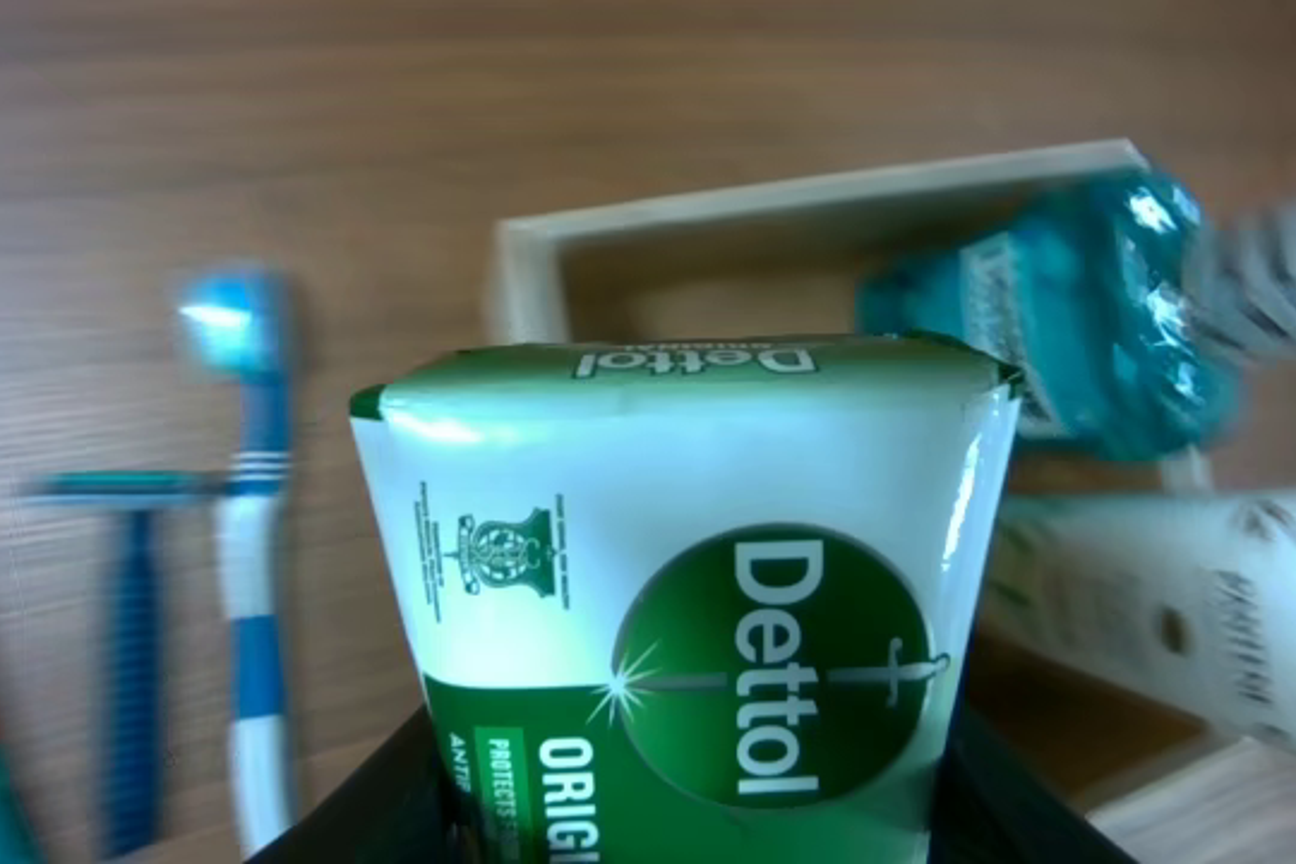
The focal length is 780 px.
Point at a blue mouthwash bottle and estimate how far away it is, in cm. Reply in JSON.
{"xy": [1129, 301], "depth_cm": 19.0}
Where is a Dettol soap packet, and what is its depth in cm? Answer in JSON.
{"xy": [687, 517], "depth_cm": 6.1}
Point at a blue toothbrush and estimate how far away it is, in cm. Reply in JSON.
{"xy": [234, 310], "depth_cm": 23.9}
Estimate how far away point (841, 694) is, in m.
0.067
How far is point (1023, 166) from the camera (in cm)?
21.5
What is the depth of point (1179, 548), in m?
0.186
